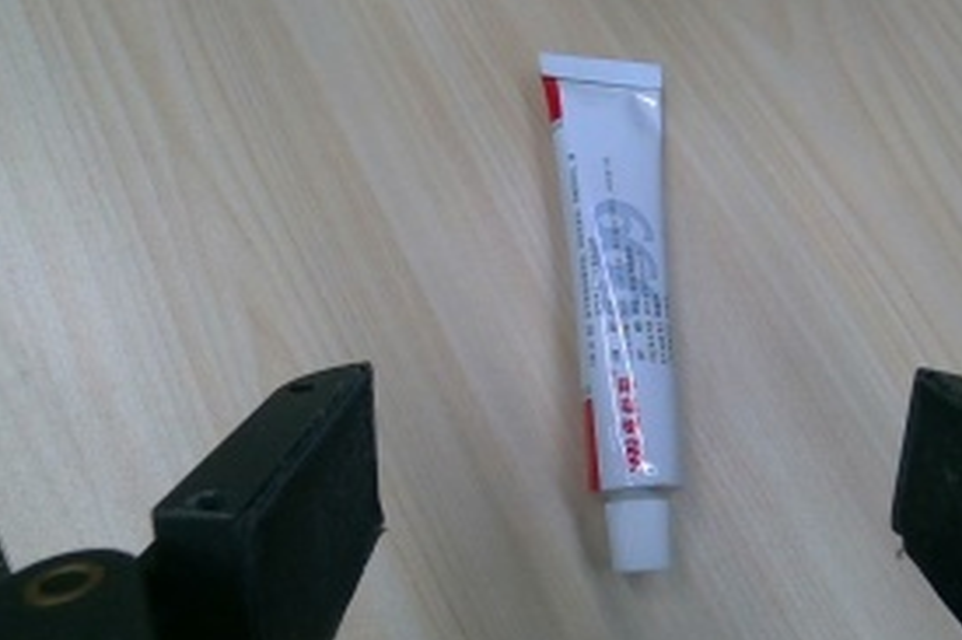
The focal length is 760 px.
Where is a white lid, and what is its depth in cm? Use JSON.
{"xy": [638, 519], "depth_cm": 17.0}
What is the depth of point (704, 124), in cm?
21.8
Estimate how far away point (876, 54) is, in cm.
23.4
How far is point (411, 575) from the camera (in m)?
0.176
